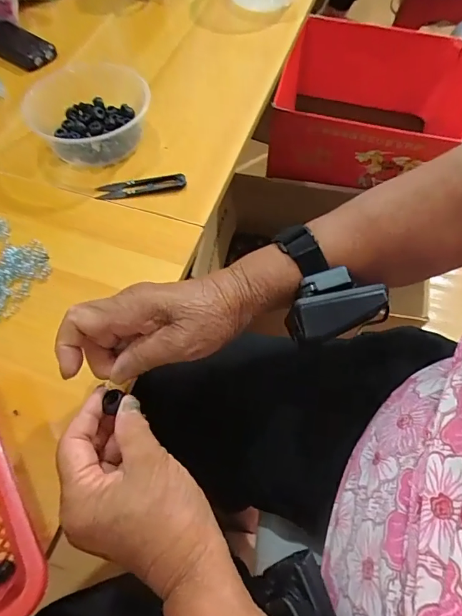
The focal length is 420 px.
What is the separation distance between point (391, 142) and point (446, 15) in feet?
2.916

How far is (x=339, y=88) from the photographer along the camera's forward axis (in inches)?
40.67

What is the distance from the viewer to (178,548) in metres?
0.233

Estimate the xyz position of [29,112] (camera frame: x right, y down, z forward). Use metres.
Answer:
(-0.225, -0.218, 0.469)

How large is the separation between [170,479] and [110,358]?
107 millimetres

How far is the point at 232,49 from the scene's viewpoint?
67.5cm

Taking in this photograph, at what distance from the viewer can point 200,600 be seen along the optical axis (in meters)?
0.221

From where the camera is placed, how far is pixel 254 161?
121.2cm

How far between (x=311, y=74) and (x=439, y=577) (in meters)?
1.062

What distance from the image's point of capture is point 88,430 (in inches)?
10.98

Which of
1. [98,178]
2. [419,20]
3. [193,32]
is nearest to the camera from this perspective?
[98,178]

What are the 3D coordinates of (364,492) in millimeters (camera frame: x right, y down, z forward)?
(92, 128, 290)

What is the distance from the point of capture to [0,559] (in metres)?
0.302

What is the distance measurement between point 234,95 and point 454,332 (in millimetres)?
550

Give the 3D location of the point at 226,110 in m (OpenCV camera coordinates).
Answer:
(-0.009, -0.373, 0.791)

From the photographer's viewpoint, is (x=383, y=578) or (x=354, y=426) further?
(x=354, y=426)

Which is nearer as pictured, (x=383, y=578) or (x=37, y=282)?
(x=383, y=578)

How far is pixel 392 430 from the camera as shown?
0.297 m

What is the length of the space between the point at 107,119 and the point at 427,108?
864mm

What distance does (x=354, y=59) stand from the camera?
956mm

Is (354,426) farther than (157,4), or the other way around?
(157,4)

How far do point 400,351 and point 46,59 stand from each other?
607mm

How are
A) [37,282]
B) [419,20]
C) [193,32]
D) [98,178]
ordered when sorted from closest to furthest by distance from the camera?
1. [37,282]
2. [98,178]
3. [193,32]
4. [419,20]
